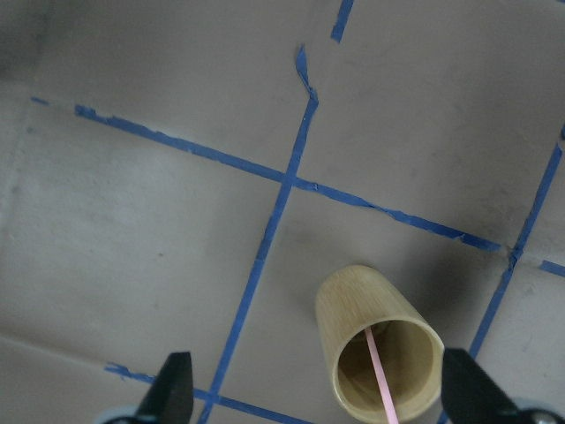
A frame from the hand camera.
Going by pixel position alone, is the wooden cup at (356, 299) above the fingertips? yes
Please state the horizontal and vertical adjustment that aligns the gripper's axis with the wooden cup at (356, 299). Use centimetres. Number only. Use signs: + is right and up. 4.3, -2.5
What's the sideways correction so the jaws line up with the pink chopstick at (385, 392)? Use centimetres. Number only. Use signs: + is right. 6.1
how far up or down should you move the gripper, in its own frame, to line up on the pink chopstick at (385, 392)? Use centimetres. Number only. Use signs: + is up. -8.6
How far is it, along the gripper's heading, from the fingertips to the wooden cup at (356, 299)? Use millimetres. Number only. 157
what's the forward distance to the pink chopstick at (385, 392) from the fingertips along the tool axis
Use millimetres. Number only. 132
